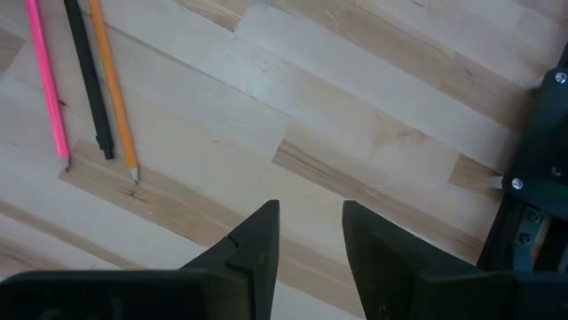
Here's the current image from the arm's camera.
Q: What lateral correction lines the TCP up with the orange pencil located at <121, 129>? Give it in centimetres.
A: left by 14.8 cm
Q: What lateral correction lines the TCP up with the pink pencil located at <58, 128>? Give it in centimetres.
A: left by 19.7 cm
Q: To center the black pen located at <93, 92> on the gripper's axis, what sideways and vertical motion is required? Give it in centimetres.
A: left by 17.0 cm, up by 2.6 cm
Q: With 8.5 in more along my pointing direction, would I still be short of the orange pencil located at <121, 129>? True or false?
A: false
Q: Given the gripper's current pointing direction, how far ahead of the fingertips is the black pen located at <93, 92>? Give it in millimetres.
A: ~147 mm
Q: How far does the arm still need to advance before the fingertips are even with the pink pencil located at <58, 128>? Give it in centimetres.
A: ~13.2 cm
